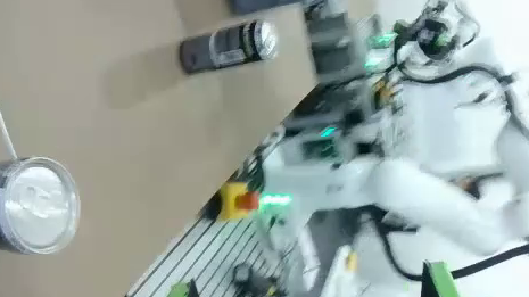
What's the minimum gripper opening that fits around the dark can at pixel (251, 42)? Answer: 5.2 cm
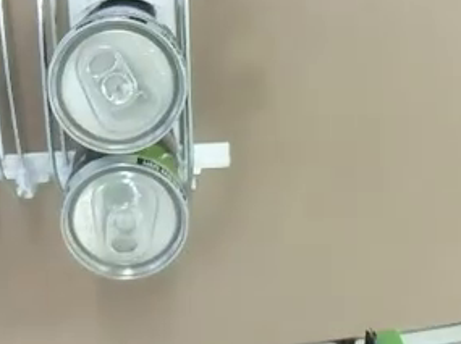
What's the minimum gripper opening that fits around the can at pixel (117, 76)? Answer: 5.6 cm
